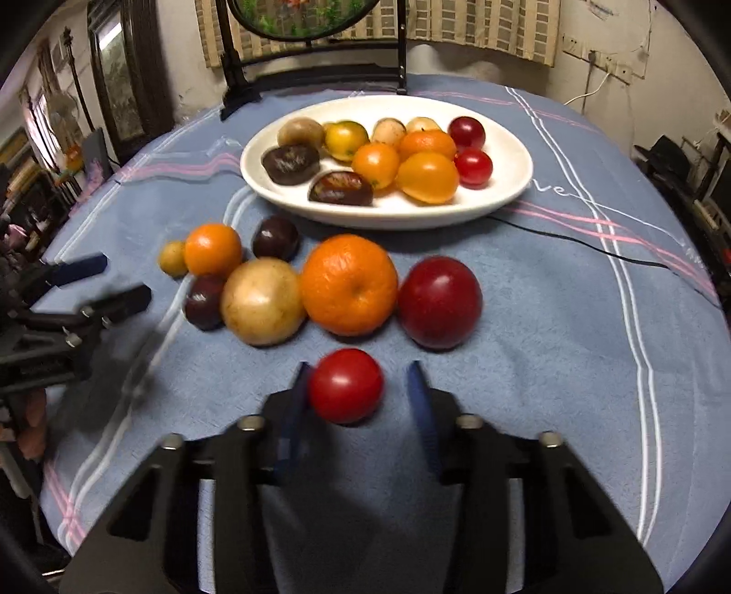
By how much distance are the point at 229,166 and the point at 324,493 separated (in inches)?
11.30

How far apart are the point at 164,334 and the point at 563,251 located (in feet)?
0.90

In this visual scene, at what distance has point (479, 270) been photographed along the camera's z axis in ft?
0.51

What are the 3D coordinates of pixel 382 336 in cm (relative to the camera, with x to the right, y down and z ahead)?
(1.0, 1.9, 13.8)

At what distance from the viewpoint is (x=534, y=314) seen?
0.14m

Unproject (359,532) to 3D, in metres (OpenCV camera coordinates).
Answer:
(-0.001, 0.093, 0.083)

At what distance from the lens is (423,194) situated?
174 mm

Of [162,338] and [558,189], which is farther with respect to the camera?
[558,189]

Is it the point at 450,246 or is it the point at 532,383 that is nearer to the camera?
the point at 532,383

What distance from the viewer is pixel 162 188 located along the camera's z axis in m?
0.26

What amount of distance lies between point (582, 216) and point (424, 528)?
24.8 cm

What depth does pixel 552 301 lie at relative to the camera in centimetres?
13.9

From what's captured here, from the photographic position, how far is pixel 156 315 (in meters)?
0.15

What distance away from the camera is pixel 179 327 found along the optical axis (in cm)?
14.9

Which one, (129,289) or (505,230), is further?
(505,230)

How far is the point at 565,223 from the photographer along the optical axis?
175 mm

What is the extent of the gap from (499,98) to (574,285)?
427 mm
